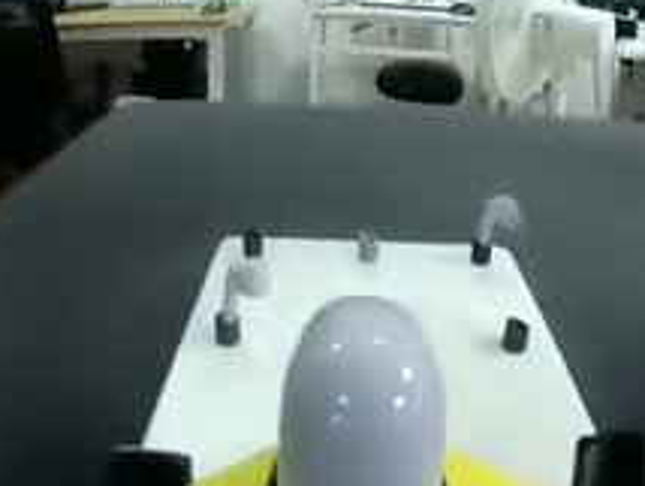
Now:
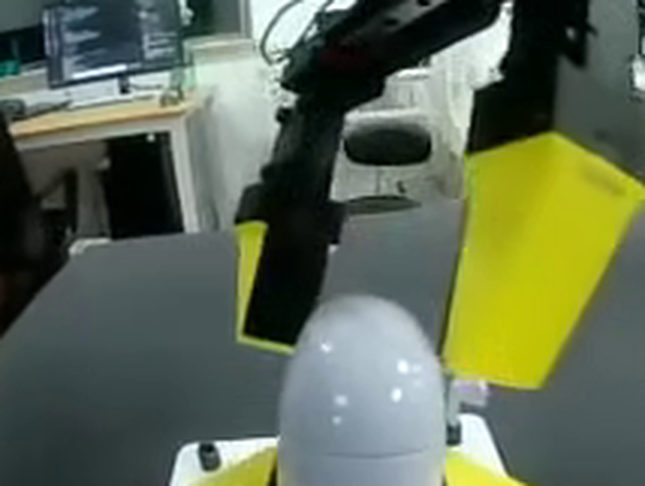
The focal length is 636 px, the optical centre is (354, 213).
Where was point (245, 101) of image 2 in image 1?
[286, 22]
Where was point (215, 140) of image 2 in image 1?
[251, 56]
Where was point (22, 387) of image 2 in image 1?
[64, 196]
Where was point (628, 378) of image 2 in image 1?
[642, 252]
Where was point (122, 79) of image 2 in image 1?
out of view
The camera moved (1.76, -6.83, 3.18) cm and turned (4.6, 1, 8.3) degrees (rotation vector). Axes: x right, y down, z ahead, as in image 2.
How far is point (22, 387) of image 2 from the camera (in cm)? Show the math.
In image 1: (64, 196)
Lens distortion: too large to triangulate
Depth by eye: about 38.4 cm
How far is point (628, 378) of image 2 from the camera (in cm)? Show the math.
In image 1: (642, 252)
Lens distortion: too large to triangulate
Depth by eye: about 33.7 cm
